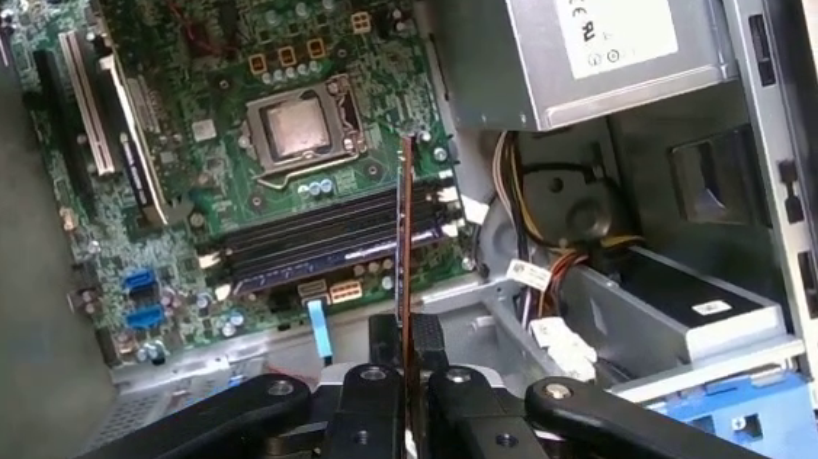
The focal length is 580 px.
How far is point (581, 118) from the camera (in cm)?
22.0
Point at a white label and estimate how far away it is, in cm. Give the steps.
Position in the image: (522, 270)
Opposite edges: (509, 266), (548, 282)
Size in pixels = √((548 - 509)² + (282 - 266)²) = 42 px
Real size ≈ 2.4 cm
Distance = focal length · real size / size in pixels = 580 · 2.4 / 42 = 33.1 cm
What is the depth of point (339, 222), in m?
0.36
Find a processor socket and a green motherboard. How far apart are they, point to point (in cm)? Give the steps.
Processor socket: pixel (305, 128), depth ≈ 35.4 cm
Green motherboard: pixel (270, 70), depth ≈ 35.5 cm
Difference in the image plane ≈ 4.2 cm
Depth difference = 35.5 - 35.4 = 0.1 cm
Total distance = √(difference in the image plane² + depth difference²) = √(4.2² + 0.1²) = 4.2 cm
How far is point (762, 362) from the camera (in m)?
0.22
